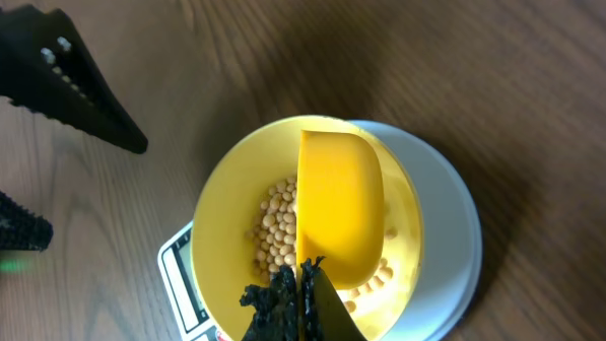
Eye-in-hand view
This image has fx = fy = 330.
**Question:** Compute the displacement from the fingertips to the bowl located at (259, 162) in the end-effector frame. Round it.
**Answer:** Left: 2 centimeters, then up: 0 centimeters, then forward: 11 centimeters

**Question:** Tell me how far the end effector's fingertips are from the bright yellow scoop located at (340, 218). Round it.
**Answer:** Roughly 3 centimeters

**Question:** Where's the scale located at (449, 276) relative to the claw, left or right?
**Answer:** Right

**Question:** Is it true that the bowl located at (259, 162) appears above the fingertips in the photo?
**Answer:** Yes

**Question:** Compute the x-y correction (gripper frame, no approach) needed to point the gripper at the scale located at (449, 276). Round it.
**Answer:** Right: 8 centimeters, then down: 4 centimeters

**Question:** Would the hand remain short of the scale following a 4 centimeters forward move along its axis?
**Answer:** Yes

